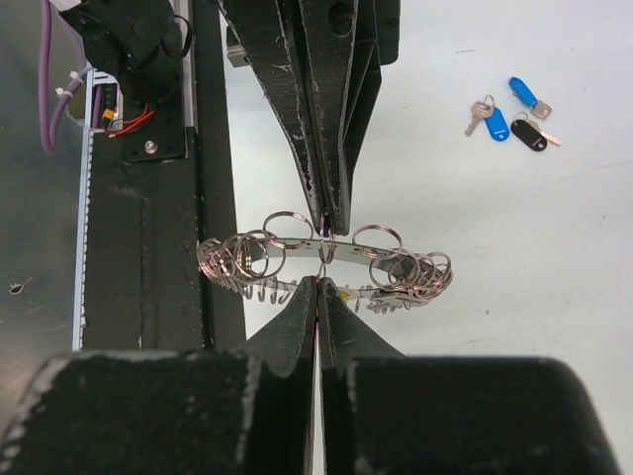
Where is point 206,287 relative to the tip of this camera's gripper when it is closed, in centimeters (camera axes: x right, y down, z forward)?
(-11.8, 3.2, 25.1)

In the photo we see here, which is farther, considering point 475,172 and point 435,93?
point 435,93

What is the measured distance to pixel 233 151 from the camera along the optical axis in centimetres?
45.0

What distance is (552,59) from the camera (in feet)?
1.63

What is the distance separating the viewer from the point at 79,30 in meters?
0.35

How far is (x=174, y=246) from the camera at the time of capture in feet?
1.34

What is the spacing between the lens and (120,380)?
3.3 centimetres

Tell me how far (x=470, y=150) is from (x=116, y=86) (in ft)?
1.43

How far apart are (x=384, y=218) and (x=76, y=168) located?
0.35 meters

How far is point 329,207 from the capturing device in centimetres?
15.9

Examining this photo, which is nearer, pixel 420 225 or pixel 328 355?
pixel 328 355

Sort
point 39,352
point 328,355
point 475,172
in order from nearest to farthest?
point 328,355 < point 39,352 < point 475,172

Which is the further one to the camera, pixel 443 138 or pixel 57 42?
pixel 57 42

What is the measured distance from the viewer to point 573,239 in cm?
42.0

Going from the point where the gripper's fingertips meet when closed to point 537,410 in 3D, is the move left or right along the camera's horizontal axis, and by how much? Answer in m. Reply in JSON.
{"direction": "right", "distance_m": 0.019}

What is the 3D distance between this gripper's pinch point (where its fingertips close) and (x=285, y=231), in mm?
275

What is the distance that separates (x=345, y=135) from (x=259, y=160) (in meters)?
0.30

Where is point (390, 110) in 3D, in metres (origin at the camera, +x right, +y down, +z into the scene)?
(0.084, -0.158, 0.470)

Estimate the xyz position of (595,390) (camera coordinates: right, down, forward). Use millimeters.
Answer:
(268, 146, 372)

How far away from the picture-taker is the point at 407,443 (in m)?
0.03

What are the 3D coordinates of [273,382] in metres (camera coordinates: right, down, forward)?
(-0.005, 0.015, 0.041)

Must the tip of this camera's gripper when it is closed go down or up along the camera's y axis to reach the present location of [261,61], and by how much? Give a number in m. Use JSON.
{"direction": "up", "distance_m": 0.078}

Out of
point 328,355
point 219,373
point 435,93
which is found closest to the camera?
point 219,373

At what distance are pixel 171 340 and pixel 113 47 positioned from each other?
0.28 meters

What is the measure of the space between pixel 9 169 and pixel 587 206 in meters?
0.66

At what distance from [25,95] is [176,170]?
22.5 cm

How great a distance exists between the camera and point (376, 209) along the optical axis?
0.43 metres
